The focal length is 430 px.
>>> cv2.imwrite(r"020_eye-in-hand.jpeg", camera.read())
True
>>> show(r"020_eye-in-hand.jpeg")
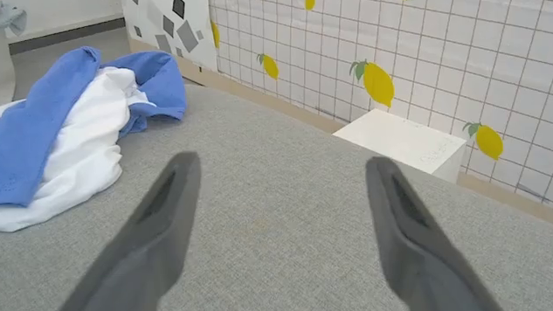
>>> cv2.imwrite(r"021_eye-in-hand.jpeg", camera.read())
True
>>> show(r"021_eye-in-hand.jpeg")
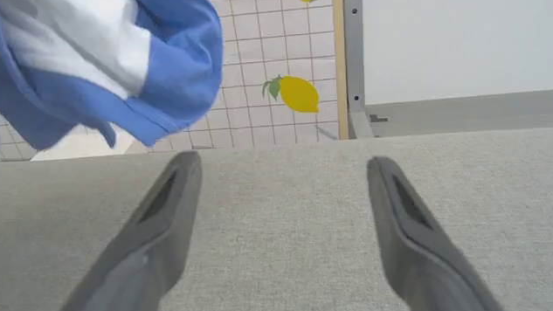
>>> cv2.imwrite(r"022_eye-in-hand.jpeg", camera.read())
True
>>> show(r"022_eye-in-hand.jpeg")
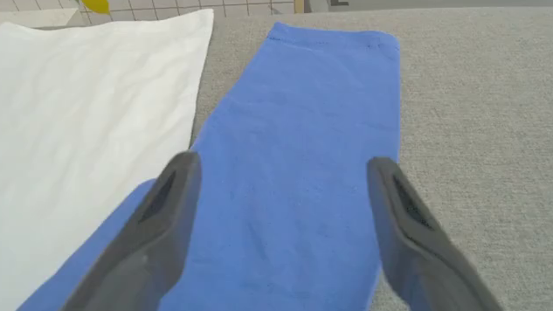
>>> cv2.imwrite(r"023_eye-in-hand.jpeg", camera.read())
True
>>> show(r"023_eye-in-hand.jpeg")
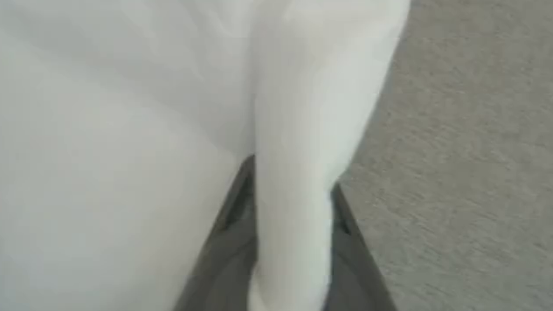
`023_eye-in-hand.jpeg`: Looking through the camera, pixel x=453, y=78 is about 18 centimetres away.
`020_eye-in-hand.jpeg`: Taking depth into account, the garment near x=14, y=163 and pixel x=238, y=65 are 99 centimetres apart.
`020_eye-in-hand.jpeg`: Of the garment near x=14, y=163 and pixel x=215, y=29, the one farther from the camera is pixel x=215, y=29.
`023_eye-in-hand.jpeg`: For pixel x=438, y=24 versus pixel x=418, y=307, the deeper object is pixel x=438, y=24.
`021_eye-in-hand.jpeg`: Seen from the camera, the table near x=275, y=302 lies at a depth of 25 centimetres.
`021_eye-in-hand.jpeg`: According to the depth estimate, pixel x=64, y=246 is 32 centimetres from the camera.
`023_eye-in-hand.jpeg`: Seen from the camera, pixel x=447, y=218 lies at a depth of 17 centimetres.
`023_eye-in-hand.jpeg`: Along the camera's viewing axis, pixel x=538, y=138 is 18 centimetres out.
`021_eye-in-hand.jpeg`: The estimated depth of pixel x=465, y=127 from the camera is 112 centimetres.
